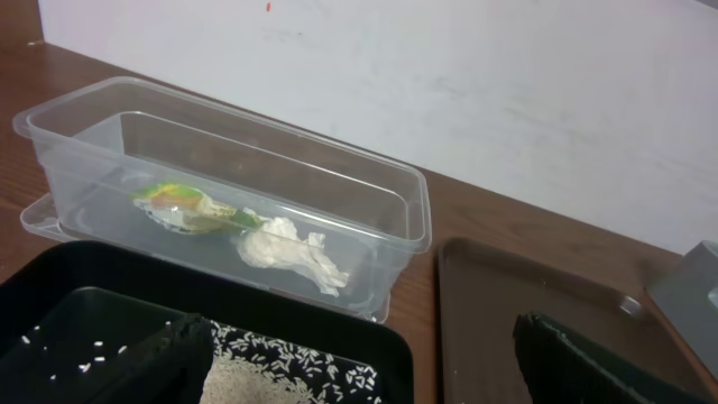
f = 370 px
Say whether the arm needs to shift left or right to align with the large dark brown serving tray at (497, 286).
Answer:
right
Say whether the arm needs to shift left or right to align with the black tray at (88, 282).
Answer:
left
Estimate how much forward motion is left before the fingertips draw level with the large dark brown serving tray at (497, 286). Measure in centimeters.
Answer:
26.7 cm
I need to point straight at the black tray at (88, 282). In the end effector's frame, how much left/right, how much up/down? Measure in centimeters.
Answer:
left: 20.4 cm, then down: 10.0 cm
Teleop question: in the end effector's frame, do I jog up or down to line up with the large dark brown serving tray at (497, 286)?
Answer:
down
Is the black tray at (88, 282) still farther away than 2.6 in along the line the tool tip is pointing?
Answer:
yes
